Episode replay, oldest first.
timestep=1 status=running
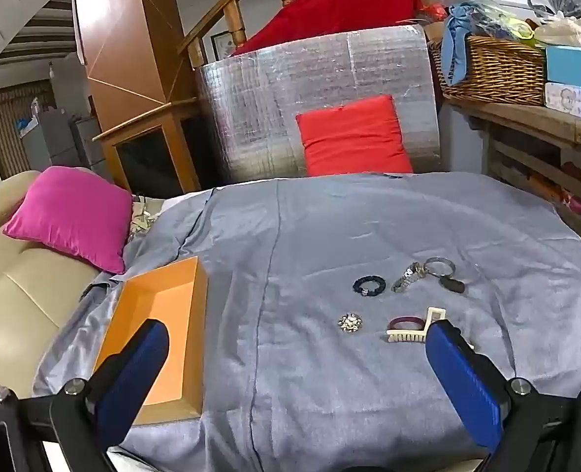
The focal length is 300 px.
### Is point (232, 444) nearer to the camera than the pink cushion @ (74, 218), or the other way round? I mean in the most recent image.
From the camera's viewpoint, the closer of the pink cushion @ (74, 218) and point (232, 444) is point (232, 444).

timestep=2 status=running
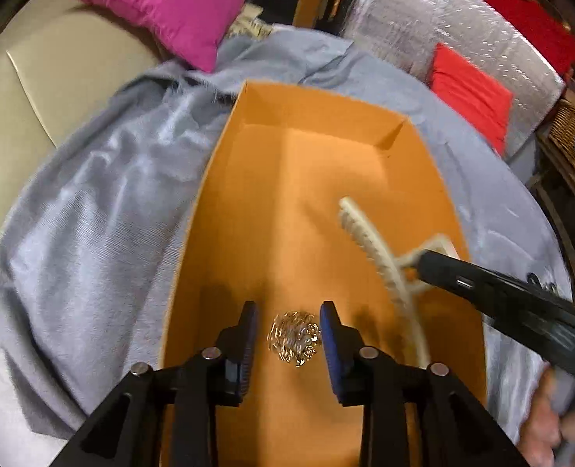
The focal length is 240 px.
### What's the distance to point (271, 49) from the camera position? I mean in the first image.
The camera depth at point (271, 49) is 107.6 centimetres.

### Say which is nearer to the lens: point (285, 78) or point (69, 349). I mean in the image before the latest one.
Point (285, 78) and point (69, 349) differ in depth, and the closer of them is point (69, 349).

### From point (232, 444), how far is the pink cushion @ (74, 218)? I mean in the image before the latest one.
The pink cushion @ (74, 218) lies at a distance from point (232, 444) of about 71.9 centimetres.

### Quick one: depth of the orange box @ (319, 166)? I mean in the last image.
The estimated depth of the orange box @ (319, 166) from the camera is 24.7 centimetres.

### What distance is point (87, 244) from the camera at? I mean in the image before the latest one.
Measured from the camera, point (87, 244) is 69.5 centimetres away.

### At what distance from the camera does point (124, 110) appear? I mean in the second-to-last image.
The camera depth at point (124, 110) is 106.5 centimetres.

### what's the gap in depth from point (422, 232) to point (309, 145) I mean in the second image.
The depth offset of point (309, 145) relative to point (422, 232) is 6.6 centimetres.

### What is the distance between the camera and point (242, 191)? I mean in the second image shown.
Point (242, 191) appears at a camera distance of 21.1 centimetres.

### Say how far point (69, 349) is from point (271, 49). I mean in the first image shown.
The actual distance between point (69, 349) and point (271, 49) is close to 125.1 centimetres.

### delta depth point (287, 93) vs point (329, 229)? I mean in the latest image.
Seen from the camera, point (287, 93) lies further off than point (329, 229) by about 3.5 centimetres.

